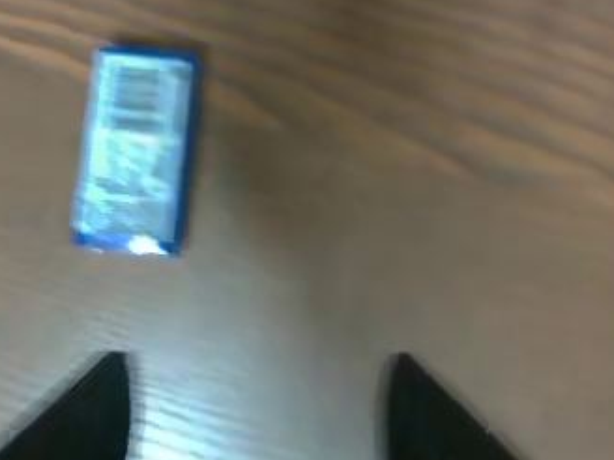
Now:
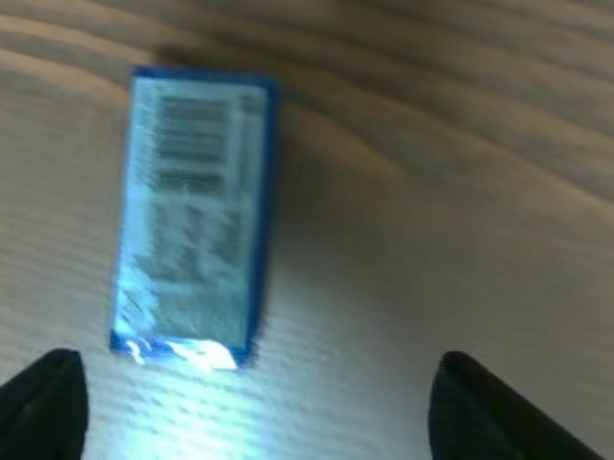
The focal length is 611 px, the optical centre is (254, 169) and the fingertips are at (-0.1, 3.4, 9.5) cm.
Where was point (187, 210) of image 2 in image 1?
[134, 145]
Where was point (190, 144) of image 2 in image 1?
[137, 100]
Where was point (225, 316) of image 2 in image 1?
[159, 219]
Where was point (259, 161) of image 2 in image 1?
[185, 112]
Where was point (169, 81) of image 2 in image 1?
[123, 56]
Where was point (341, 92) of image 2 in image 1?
[250, 74]
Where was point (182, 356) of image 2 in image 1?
[127, 247]
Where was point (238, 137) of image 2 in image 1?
[172, 95]
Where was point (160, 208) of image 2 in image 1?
[115, 143]
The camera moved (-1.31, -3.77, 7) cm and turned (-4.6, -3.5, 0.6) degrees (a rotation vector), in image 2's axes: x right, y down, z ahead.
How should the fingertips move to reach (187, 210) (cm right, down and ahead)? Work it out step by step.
Same point in image 1: (134, 145)
Lens distortion: small
With the camera's turn undone = (134, 145) rotated by (4.6, 3.5, -0.6) degrees = (171, 97)
Disparity in y = 97 - 210 = -113 px
Pixels from centre = 97 - 169 = -72 px
Depth = (focal length * move down - pixels from centre * move ahead) / disparity = (611 * (-3.77) - (-72) * 7) / (-113) = (-2303.47 - (-504)) / (-113) = -1799.47 / (-113) = 15.9 cm
Right of the camera = (x - centre x) * depth / focal length = (187 - 254) * 15.9 / 611 = -1.7 cm
Down from the camera = (y - centre y) * depth / focal length = (210 - 169) * 15.9 / 611 = 1.1 cm
Offset = (right, down, depth) - fingertips = (-1.7, 1.1, 15.9) - (-0.1, 3.4, 9.5) = (-1.6, -2.3, 6.4) cm
Between the fingers? no
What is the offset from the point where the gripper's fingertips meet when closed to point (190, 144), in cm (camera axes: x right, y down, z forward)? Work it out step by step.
Same point in image 1: (137, 100)
Lens distortion: small
With the camera's turn undone = (137, 100) rotated by (4.6, 3.5, -0.6) degrees = (173, 52)
Disparity in y = 52 - 144 = -92 px
Pixels from centre = 52 - 169 = -117 px
Depth = (focal length * move down - pixels from centre * move ahead) / disparity = (611 * (-3.77) - (-117) * 7) / (-92) = (-2303.47 - (-819)) / (-92) = -1484.47 / (-92) = 16.1 cm
Right of the camera = (x - centre x) * depth / focal length = (190 - 254) * 16.1 / 611 = -1.7 cm
Down from the camera = (y - centre y) * depth / focal length = (144 - 169) * 16.1 / 611 = -0.7 cm
Offset = (right, down, depth) - fingertips = (-1.7, -0.7, 16.1) - (-0.1, 3.4, 9.5) = (-1.6, -4.1, 6.6) cm
Between the fingers? no
